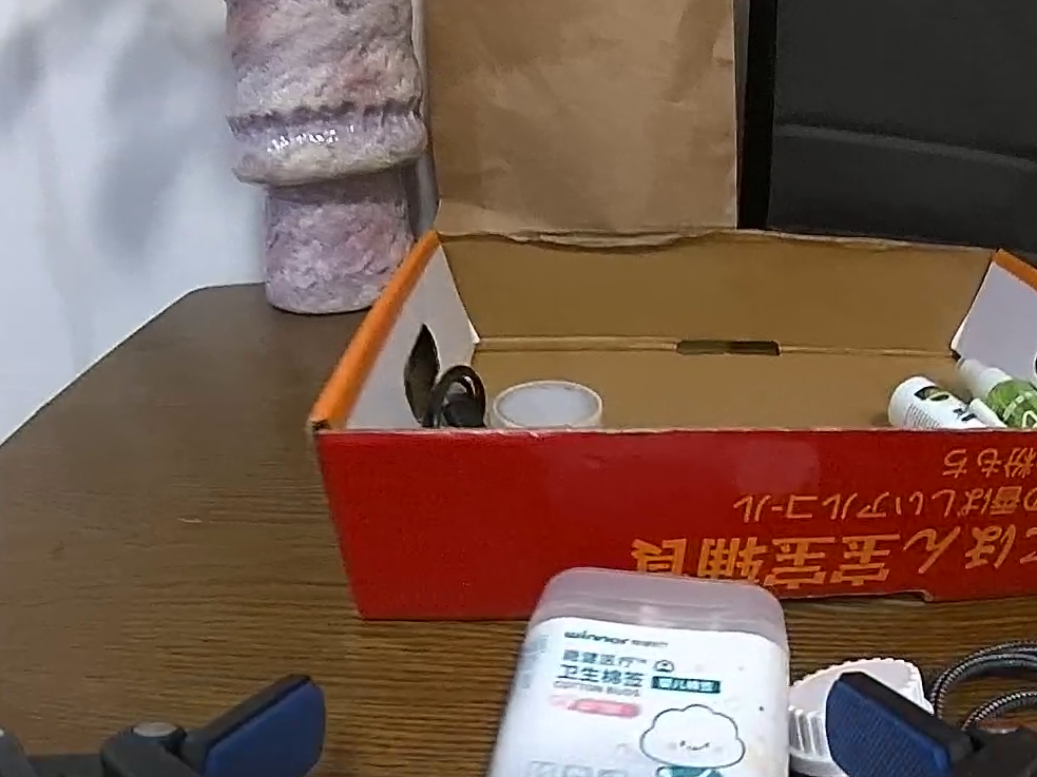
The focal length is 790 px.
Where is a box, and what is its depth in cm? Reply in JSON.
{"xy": [775, 510], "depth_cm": 23.0}
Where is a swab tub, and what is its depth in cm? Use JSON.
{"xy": [640, 738], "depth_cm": 15.9}
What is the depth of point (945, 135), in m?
0.42
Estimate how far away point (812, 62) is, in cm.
41.0
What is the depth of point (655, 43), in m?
0.45
